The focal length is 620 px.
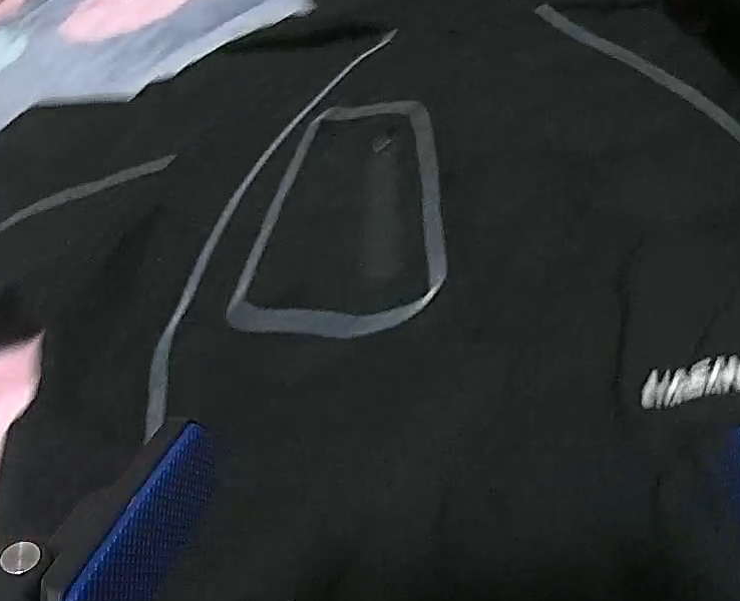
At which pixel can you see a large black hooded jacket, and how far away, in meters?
(509, 258), 0.302 meters

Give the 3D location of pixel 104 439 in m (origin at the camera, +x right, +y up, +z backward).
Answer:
(-0.130, -0.069, -0.277)

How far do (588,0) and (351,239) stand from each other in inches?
10.88

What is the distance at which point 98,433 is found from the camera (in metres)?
0.280

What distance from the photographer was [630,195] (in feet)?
1.017

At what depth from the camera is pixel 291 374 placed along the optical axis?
0.938ft

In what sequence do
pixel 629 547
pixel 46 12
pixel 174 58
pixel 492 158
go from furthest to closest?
pixel 46 12, pixel 174 58, pixel 492 158, pixel 629 547

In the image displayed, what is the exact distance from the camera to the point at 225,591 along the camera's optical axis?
0.226m

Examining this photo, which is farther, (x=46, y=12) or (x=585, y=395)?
(x=46, y=12)

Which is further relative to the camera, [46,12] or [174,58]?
[46,12]

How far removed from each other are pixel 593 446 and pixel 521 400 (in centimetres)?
3.7

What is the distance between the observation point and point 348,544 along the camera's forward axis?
22.9 centimetres

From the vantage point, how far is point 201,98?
43.3 cm

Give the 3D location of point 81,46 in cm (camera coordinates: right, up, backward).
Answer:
(-31.2, 25.1, -55.8)

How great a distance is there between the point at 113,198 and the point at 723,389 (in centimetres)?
36.3

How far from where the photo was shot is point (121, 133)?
419mm

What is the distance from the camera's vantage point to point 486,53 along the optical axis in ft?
1.331

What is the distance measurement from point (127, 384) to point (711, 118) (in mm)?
372
